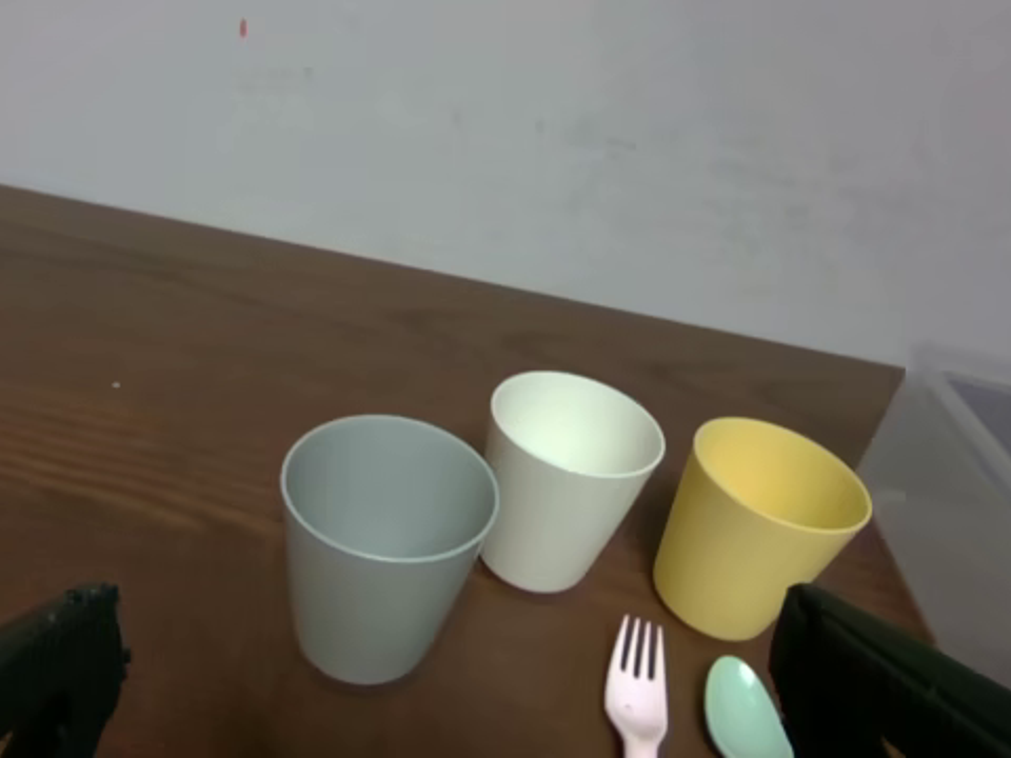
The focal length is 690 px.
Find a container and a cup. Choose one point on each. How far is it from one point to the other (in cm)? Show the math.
Container: pixel (984, 470), depth ≈ 31.6 cm
Cup: pixel (744, 554), depth ≈ 28.4 cm
Difference across the image ≈ 13.2 cm
Depth difference = 31.6 - 28.4 = 3.2 cm
Straight-line distance = √(difference across the image² + depth difference²) = √(13.2² + 3.2²) = 13.6 cm
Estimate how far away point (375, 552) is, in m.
0.31
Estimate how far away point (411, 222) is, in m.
0.59
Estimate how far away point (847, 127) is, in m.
0.52
